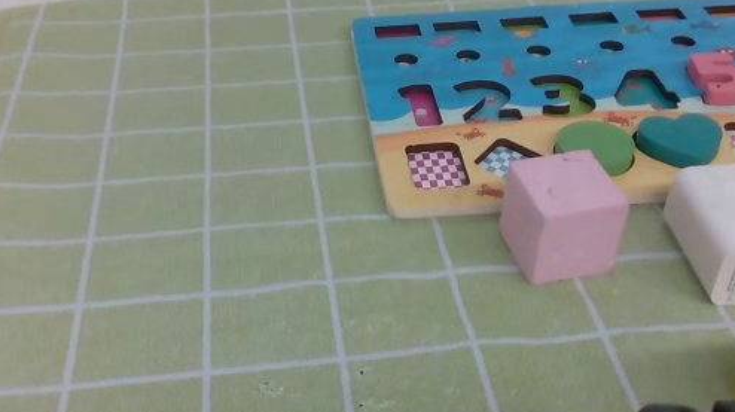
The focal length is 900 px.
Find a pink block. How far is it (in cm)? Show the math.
Position in the image: (564, 217)
Endpoints: (554, 155), (575, 277)
Span in pixels = √((575 - 554)² + (277 - 155)²) = 124 px
True span ≈ 4.9 cm
Distance = focal length × true span / span in pixels = 900 × 4.9 / 124 = 35.6 cm
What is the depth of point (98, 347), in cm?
33.2
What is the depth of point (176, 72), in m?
0.496
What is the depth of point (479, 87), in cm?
47.4
